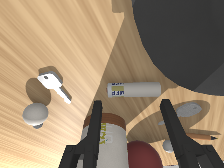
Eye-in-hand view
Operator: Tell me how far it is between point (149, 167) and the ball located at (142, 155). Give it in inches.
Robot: 0.6 inches
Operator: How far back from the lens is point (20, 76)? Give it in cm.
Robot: 12.1 centimetres
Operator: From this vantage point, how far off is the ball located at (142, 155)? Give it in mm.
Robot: 180 millimetres
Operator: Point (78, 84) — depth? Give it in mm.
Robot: 128 millimetres
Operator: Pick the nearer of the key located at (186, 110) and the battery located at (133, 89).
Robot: The battery
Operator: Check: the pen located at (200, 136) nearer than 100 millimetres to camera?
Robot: No
